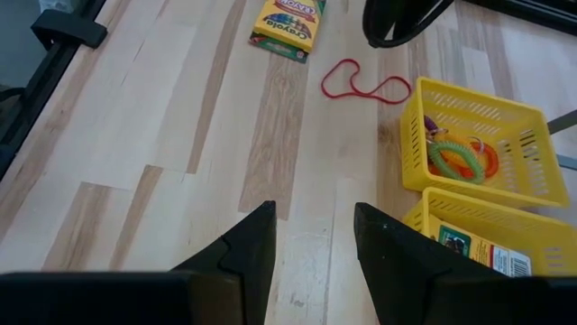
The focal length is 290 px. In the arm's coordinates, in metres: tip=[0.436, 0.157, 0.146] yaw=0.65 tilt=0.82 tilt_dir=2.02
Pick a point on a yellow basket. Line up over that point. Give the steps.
Yellow basket: pixel (480, 116)
Spot straight below the gripper: (263, 262)
Gap right in the picture ≈ 0.235 m
Gap up in the picture ≈ 0.158 m
Picture right, in the arm's axes = (cos(yaw), sin(yaw)) = (cos(0.65), sin(0.65)) = (0.796, 0.605)
Picture up, in the arm's axes = (-sin(yaw), cos(yaw)) = (-0.605, 0.796)
Move = gap right × picture right + gap up × picture up = 0.235 × (0.796, 0.605) + 0.158 × (-0.605, 0.796) = (0.091, 0.268) m
New position = tip + move = (0.436, 0.157) + (0.091, 0.268) = (0.527, 0.425) m
Distance to move = √(0.091² + 0.268²) = 0.283 m
Already lined up (within 0.02 m)? 0.283 ≥ 0.02, so no
